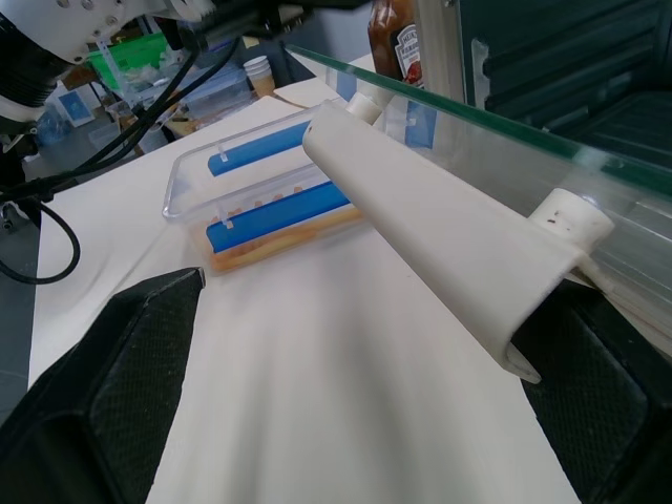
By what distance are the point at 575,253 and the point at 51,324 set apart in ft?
1.27

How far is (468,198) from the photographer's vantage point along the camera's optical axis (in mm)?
87

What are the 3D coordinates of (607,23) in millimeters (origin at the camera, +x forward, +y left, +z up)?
(253, -171, 139)

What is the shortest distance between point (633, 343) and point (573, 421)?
0.02 m

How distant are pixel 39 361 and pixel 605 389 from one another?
1.184 ft

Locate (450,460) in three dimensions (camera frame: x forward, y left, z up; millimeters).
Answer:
(176, -52, -90)

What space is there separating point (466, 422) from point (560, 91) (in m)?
0.21

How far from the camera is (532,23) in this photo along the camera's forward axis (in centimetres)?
23.7

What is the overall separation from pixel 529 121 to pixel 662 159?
7.6 cm

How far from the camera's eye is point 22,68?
25.6 centimetres

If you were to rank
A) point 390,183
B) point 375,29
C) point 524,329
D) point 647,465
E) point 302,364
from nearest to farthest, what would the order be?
point 647,465, point 524,329, point 390,183, point 302,364, point 375,29

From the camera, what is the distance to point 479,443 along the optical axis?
0.585ft

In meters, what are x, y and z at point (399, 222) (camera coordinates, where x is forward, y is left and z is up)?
(0.102, -0.017, 0.007)

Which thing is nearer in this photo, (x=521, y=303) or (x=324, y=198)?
(x=521, y=303)

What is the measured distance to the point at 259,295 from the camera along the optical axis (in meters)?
0.31

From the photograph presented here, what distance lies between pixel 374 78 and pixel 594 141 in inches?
7.94

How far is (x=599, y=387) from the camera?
0.205ft

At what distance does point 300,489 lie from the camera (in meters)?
0.18

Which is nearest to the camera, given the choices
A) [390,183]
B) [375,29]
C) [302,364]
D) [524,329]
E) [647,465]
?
[647,465]

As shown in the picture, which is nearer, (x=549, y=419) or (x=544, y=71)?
(x=549, y=419)

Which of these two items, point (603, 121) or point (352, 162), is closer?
point (352, 162)

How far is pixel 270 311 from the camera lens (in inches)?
11.36

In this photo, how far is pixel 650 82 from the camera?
281mm
